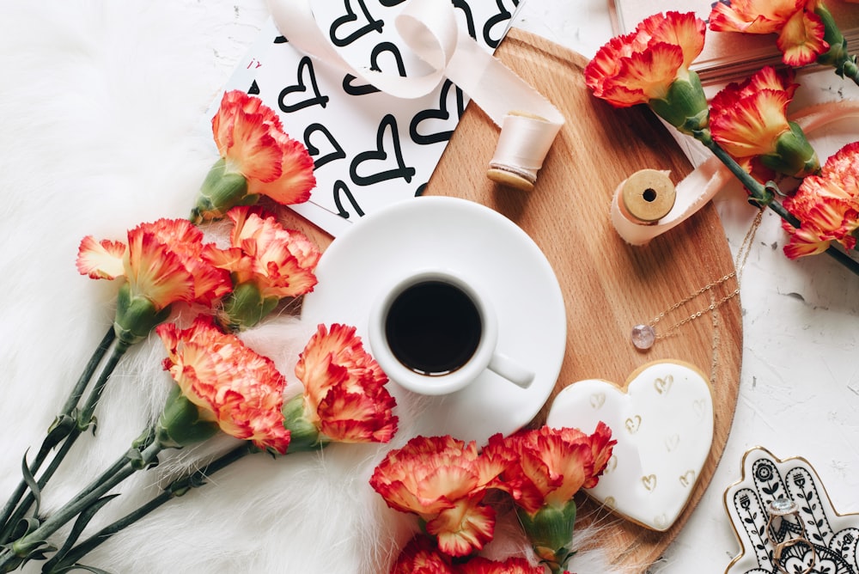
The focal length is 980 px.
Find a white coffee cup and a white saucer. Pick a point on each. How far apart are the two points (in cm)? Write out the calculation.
White coffee cup: at (438, 334), depth: about 48.6 cm
White saucer: at (469, 255), depth: about 49.3 cm
Gap across the image: about 4.2 cm
Depth gap = 49.3 - 48.6 = 0.7 cm
Straight-line distance = sqrt(gap across the image^2 + depth gap^2) = sqrt(4.2^2 + 0.7^2) = 4.3 cm
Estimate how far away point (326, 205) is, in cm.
51.7
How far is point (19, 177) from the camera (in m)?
0.488
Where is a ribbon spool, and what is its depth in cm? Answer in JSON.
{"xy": [647, 196], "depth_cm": 49.2}
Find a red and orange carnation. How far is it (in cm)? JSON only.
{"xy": [155, 272], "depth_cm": 43.4}
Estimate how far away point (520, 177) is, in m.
0.504
